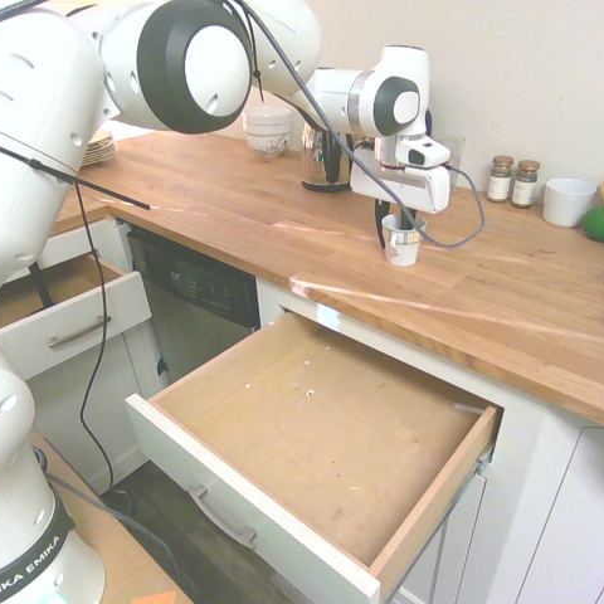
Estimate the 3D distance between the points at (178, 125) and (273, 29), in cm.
16.4
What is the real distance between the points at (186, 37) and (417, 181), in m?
0.53
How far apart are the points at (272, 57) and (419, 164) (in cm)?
35.6
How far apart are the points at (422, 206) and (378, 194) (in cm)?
9.8
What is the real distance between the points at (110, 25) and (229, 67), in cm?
10.5
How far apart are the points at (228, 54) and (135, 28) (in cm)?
7.4
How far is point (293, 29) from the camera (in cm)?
51.1
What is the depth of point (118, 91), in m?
0.41
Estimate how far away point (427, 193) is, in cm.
82.7
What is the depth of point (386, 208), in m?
0.92
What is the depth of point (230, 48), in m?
0.40
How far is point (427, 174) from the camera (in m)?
0.80
